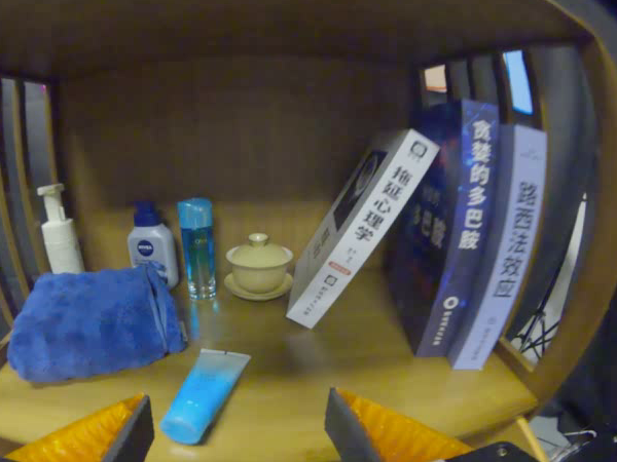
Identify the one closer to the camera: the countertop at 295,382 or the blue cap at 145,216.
countertop

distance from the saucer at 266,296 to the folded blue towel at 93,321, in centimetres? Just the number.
21.1

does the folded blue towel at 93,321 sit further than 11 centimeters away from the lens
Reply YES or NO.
YES

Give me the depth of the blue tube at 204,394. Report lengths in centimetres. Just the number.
21.3

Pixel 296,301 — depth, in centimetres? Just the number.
34.8

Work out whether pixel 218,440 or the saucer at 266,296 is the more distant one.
saucer at 266,296

